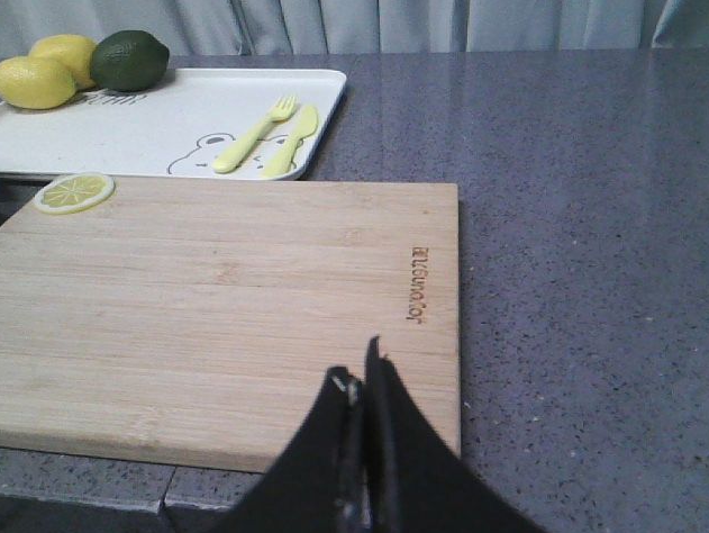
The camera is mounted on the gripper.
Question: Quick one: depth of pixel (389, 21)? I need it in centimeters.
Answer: 71.4 centimeters.

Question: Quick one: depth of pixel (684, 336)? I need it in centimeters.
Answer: 30.5 centimeters.

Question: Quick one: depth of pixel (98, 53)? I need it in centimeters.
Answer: 62.1 centimeters.

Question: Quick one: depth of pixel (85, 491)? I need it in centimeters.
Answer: 25.2 centimeters.

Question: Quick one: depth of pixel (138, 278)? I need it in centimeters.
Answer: 34.6 centimeters.

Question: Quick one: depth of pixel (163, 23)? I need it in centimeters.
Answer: 75.7 centimeters.

